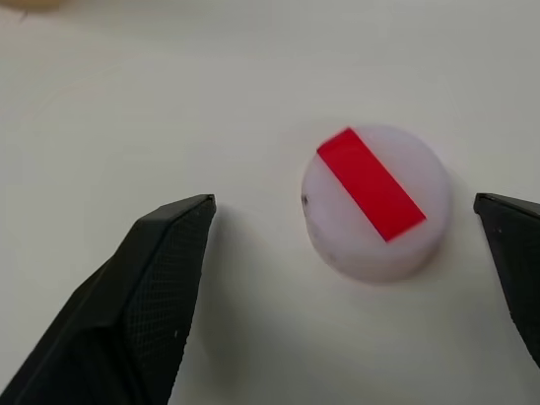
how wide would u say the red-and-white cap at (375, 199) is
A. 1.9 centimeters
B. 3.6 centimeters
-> B
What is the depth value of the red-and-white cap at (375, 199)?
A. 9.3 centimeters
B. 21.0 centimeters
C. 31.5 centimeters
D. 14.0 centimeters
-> A
